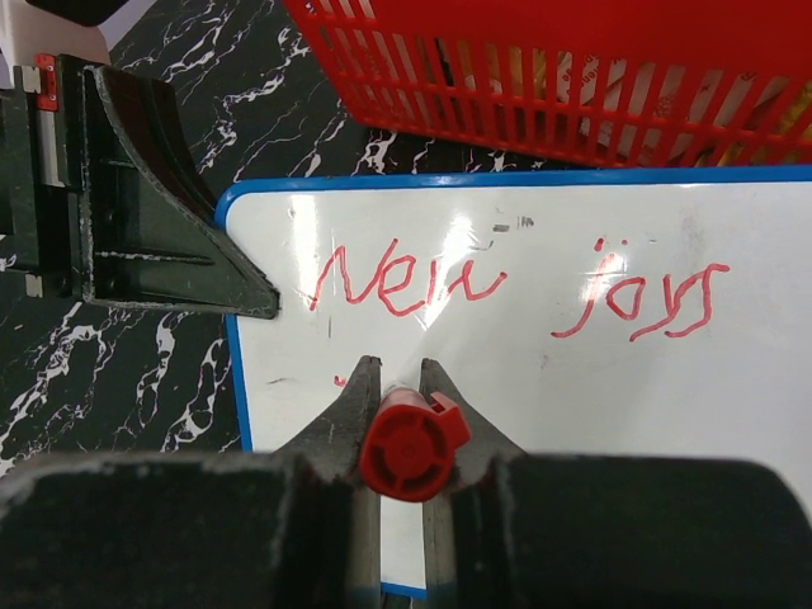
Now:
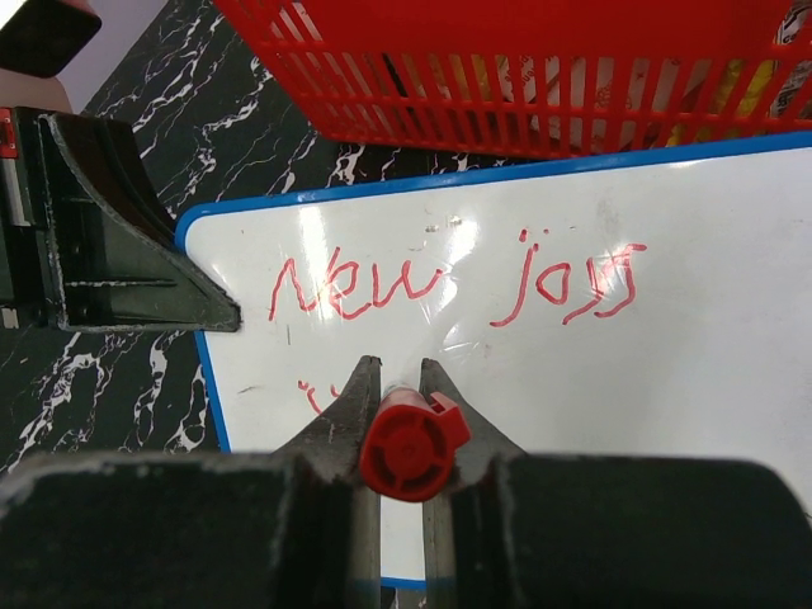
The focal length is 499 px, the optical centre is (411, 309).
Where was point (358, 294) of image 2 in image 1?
[412, 291]
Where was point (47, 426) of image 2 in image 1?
[41, 399]
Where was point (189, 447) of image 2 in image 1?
[195, 433]
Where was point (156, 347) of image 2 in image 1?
[164, 324]
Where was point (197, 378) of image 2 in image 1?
[206, 361]
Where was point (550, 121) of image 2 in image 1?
[601, 126]
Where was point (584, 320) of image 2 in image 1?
[653, 338]
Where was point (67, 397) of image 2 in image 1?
[65, 370]
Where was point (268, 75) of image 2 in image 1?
[296, 50]
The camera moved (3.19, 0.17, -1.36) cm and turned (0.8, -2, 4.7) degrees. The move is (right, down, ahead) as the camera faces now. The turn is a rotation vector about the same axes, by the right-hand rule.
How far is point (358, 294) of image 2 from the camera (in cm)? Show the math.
In image 1: (412, 291)
Lens distortion: small
Corrected for the turn = (412, 291) rotated by (-0.8, 2, -4.7) degrees = (428, 297)
Disparity in x = 428 - 358 = 70 px
Pixels from centre = 428 - 411 = 17 px
Depth = (focal length * move right - pixels from centre * move ahead) / disparity = (499 * 3.19 - 17 * (-1.36)) / 70 = (1591.81 - (-23.12)) / 70 = 1614.93 / 70 = 23.1 cm
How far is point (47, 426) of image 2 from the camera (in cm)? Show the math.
In image 1: (41, 399)
Lens distortion: small
Corrected for the turn = (41, 399) rotated by (-0.8, 2, -4.7) degrees = (75, 433)
Disparity in x = 75 - 47 = 28 px
Pixels from centre = 75 - 411 = -336 px
Depth = (focal length * move right - pixels from centre * move ahead) / disparity = (499 * 3.19 - (-336) * (-1.36)) / 28 = (1591.81 - 456.96) / 28 = 1134.85 / 28 = 40.5 cm
